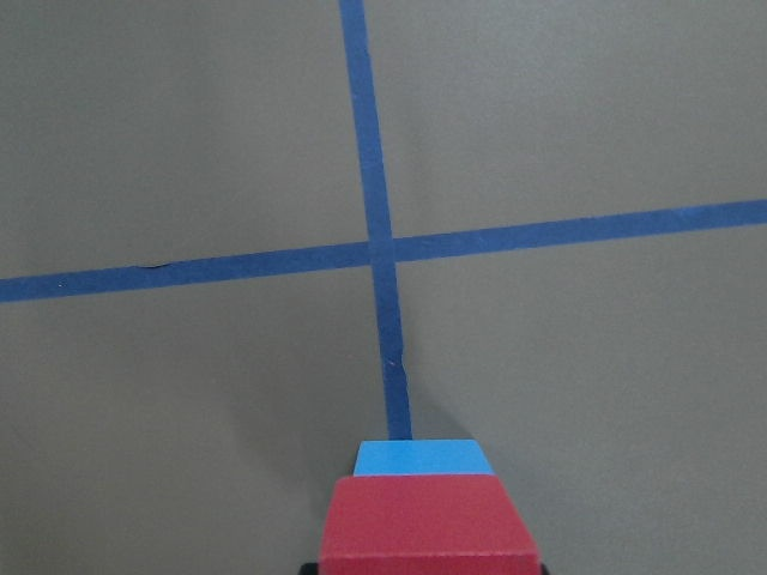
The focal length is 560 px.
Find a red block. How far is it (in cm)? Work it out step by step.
Pixel: (392, 524)
Endpoints: (326, 524), (524, 524)
Size in pixels = 524 - 326 = 198 px
Real size ≈ 5.0 cm
Distance = focal length × real size / size in pixels = 560 × 5.0 / 198 = 14.1 cm
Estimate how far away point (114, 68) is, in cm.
23.6
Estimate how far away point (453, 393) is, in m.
0.233
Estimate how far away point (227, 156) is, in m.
0.235
